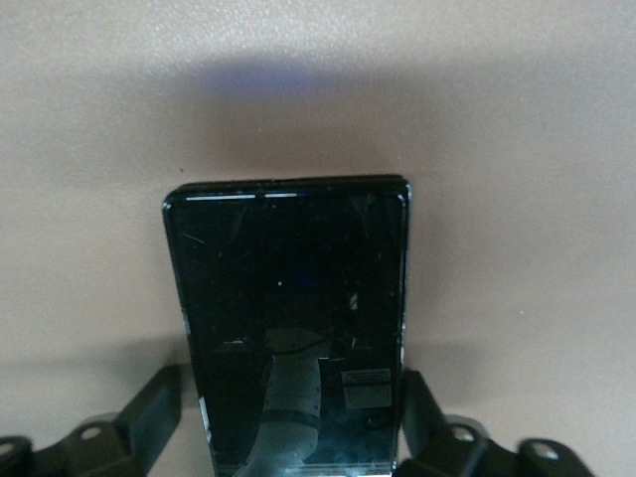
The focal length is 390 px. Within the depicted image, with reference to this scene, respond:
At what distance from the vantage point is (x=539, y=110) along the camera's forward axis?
10.9 cm

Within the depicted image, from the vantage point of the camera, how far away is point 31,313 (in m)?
0.131

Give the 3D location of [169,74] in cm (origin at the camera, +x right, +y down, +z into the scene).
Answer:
(-4.1, -4.5, 10.4)

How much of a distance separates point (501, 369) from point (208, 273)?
114 mm

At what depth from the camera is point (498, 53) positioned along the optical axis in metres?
0.103

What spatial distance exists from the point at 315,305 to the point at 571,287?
90 millimetres

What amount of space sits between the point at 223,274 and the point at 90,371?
7.4cm

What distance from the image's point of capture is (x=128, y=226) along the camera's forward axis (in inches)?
4.72

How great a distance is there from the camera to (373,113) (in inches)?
4.28

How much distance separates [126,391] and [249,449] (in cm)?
5.3

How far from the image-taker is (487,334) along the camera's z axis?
0.457 feet

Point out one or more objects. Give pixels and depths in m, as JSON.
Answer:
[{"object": "phone", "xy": [288, 279], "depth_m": 0.113}]

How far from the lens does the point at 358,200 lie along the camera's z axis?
0.105 metres

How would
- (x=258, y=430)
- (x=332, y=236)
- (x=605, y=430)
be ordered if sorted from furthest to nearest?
(x=605, y=430) > (x=258, y=430) > (x=332, y=236)

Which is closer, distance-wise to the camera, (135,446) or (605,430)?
(135,446)

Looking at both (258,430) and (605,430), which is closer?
(258,430)

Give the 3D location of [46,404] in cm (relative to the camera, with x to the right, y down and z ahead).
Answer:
(-10.6, 6.4, 14.7)

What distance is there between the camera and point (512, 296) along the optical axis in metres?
0.133
